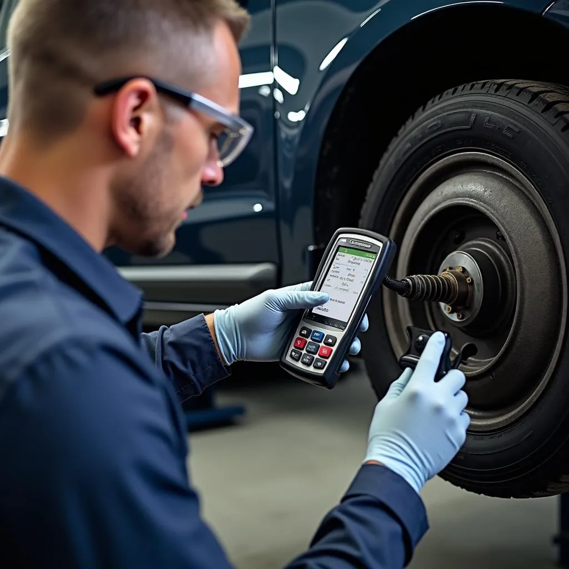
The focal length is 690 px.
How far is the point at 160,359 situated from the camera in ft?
3.21

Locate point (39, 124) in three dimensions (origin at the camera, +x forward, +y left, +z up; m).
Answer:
(0.55, 0.19, 0.13)

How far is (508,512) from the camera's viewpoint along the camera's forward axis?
58.6 inches

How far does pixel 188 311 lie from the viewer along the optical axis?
146 cm

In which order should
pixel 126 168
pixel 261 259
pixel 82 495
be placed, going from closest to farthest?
pixel 82 495
pixel 126 168
pixel 261 259

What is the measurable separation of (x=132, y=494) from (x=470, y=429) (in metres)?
0.64

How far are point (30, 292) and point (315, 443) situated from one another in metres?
1.59

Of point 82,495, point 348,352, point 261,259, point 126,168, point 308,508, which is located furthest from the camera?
point 308,508

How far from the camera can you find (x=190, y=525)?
0.44 meters

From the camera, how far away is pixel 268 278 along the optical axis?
4.05ft

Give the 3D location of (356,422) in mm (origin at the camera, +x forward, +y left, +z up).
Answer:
(2150, -224, -428)

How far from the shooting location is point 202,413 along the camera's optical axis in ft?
6.91

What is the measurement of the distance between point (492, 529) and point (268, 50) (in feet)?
3.38

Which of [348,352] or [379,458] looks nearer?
[379,458]

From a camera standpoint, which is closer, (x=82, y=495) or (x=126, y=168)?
(x=82, y=495)

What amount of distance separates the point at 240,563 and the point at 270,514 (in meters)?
0.21

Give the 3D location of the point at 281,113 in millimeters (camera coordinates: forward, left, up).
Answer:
(1178, 5, 291)

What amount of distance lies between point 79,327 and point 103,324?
0.11 ft

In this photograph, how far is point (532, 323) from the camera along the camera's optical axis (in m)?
0.86

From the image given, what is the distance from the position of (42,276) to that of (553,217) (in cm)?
60

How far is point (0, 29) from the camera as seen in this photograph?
1.93 meters

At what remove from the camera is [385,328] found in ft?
3.48

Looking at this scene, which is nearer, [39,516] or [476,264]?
[39,516]
